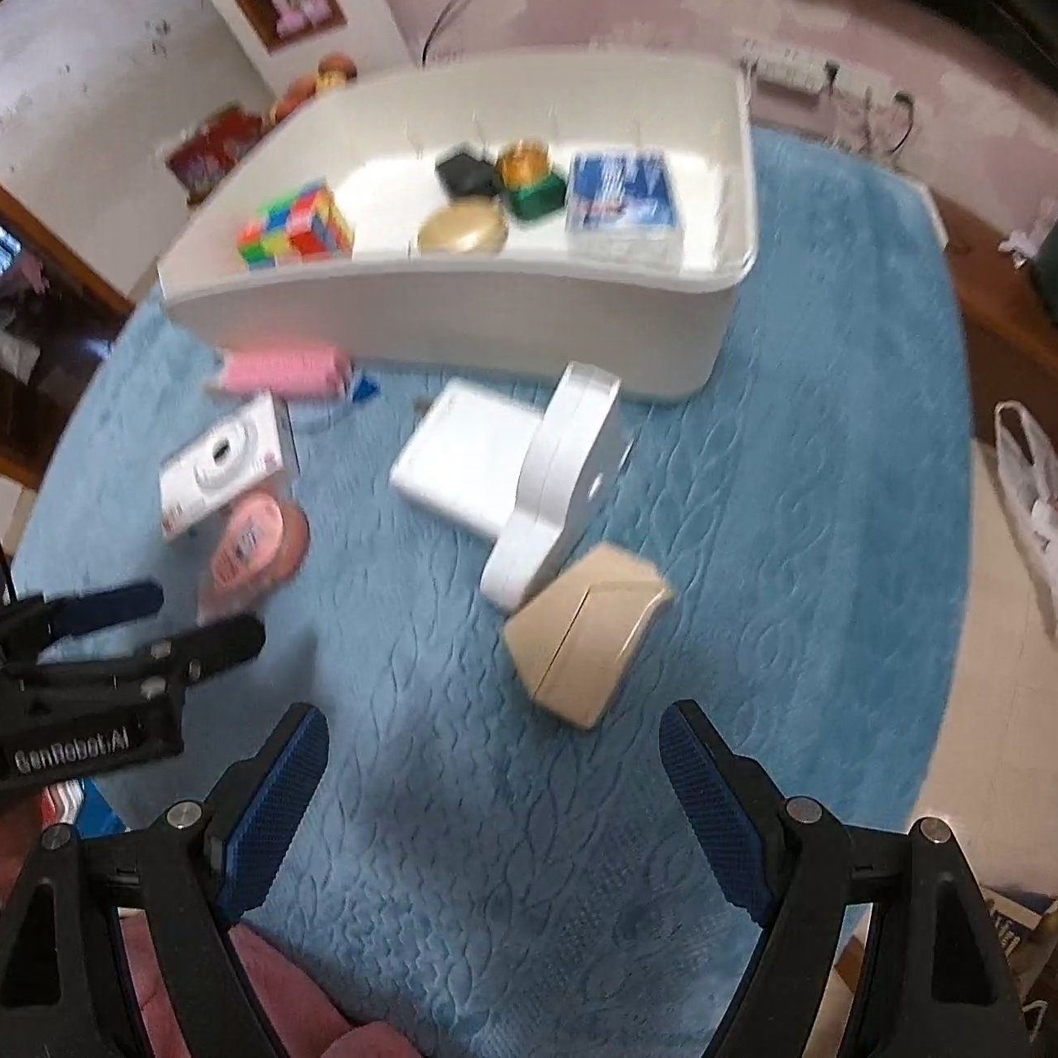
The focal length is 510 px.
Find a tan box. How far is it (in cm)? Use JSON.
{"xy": [587, 638], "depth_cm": 16.3}
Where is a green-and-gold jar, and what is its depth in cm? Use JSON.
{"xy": [530, 180], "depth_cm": 22.6}
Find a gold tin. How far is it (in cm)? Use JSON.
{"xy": [461, 228], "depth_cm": 24.2}
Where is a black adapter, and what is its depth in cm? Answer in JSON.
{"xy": [468, 171], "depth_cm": 24.9}
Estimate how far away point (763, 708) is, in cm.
16.5
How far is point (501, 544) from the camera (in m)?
0.173
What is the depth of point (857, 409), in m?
0.182
